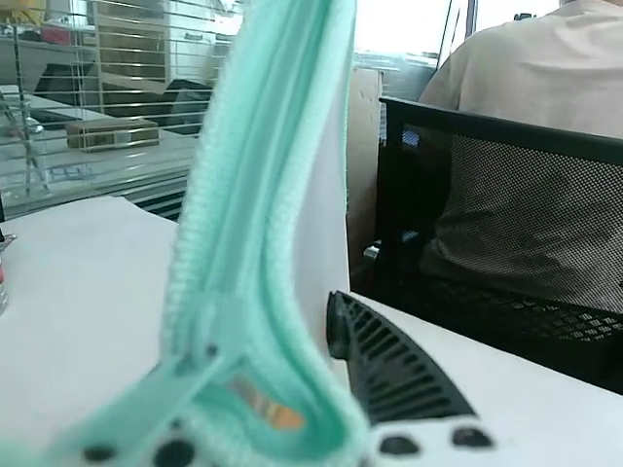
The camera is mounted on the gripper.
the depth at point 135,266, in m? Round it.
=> around 0.41 m
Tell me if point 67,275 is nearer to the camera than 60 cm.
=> yes
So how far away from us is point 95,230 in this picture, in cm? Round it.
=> around 46 cm
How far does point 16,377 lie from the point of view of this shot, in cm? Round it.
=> around 30 cm
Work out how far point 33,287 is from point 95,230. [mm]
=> around 96 mm
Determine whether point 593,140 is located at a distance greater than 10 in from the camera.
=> yes
